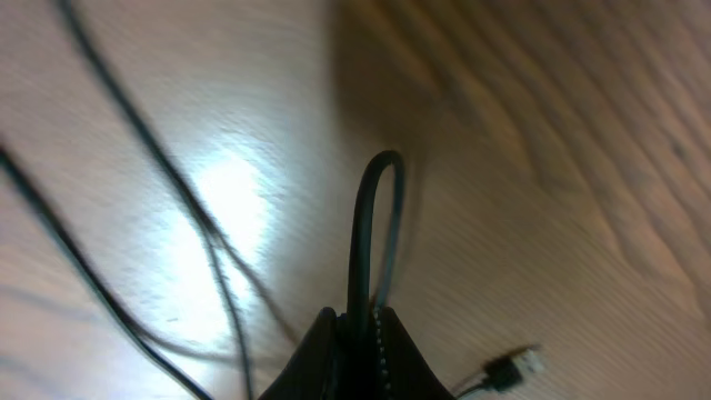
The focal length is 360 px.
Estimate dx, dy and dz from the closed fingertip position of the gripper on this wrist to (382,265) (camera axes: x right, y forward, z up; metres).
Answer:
(0.013, 0.087, 0.001)

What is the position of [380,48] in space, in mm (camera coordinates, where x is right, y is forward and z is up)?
(9, 143, 60)

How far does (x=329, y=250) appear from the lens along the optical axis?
0.578ft

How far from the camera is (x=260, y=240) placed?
6.72 inches

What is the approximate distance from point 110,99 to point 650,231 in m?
0.263

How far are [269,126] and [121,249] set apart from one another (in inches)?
3.62

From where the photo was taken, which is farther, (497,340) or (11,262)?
(497,340)

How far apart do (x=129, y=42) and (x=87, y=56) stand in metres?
0.017

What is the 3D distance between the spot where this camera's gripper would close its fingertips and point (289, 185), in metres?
0.083

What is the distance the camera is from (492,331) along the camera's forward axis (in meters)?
0.206

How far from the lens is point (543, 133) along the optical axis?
0.534ft

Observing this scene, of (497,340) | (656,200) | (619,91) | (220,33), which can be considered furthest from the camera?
(497,340)

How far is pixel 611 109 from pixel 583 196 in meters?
0.042

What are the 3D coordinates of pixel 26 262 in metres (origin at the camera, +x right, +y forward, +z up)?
(-0.154, 0.165, -0.029)

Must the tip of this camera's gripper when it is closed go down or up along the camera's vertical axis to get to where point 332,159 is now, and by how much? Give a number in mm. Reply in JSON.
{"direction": "up", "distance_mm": 52}

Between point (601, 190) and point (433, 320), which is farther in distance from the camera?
point (433, 320)

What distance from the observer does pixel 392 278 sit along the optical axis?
0.186 metres

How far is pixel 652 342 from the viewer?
22.2 centimetres

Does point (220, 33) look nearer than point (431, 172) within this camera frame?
Yes

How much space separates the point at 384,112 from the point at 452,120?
0.030 m

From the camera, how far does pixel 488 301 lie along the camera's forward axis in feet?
0.647

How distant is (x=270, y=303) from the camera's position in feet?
0.608

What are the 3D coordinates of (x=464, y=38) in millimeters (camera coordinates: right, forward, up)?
(43, 144, 65)

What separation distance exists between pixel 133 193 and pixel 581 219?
213 mm

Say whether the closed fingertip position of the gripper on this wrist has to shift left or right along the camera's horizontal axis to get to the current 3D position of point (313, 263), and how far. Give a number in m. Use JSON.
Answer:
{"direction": "left", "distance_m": 0.021}

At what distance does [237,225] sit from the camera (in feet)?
0.546

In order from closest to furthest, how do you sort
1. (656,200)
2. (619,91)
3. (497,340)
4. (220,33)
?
(220,33) < (619,91) < (656,200) < (497,340)
